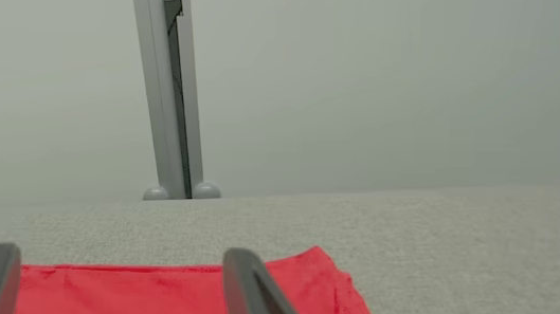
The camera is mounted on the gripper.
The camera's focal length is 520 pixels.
depth reading for pixel (304,114) ... 698 millimeters
foreground pick, pixel (47,112) vs pixel (133,252) ... pixel (133,252)
pixel (405,206) or pixel (175,247) in front ... pixel (175,247)
